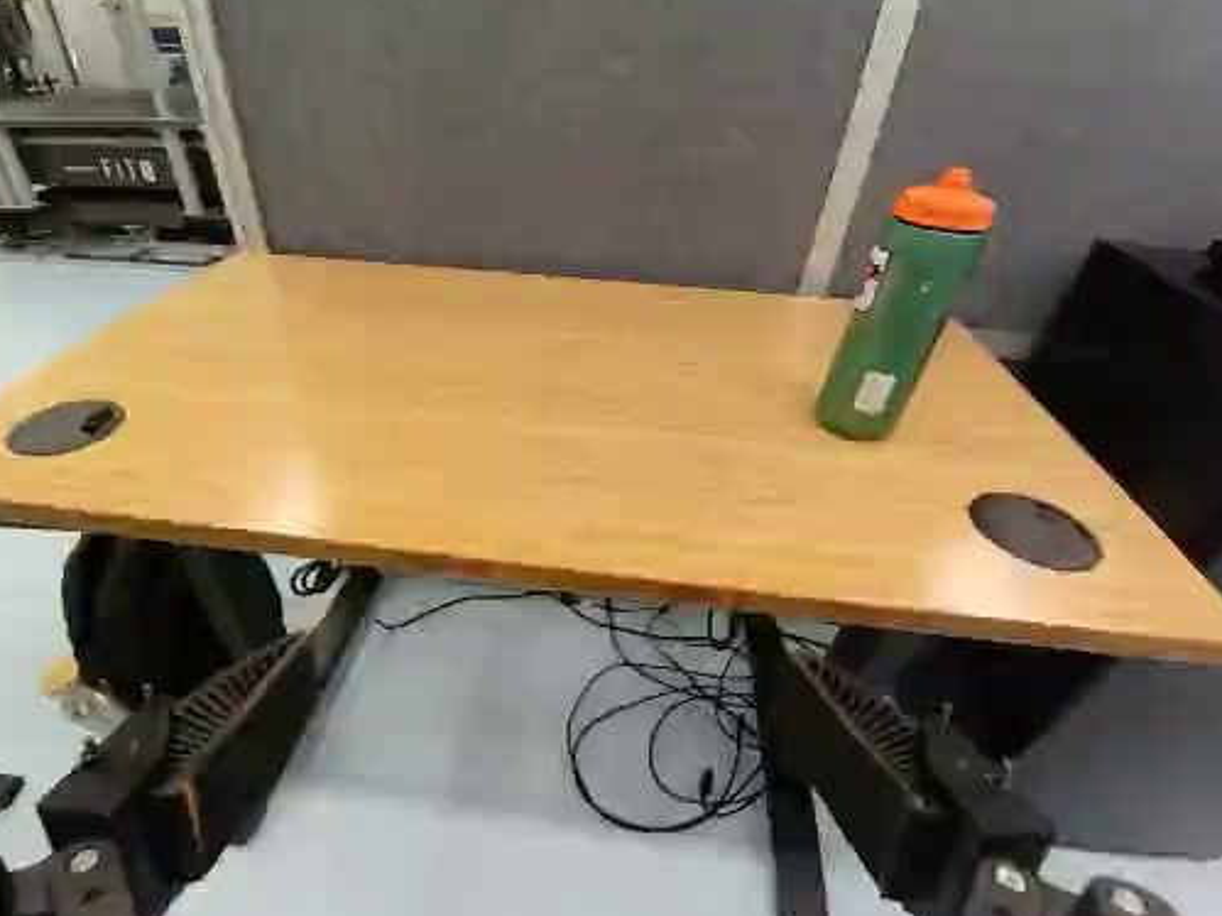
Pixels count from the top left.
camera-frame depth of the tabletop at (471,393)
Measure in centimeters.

58.2 centimeters

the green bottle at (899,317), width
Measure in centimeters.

6.6 centimeters

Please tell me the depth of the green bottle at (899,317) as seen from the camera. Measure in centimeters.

46.0 centimeters

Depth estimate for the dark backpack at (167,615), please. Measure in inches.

32.0 inches

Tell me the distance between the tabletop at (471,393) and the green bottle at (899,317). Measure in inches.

14.8 inches

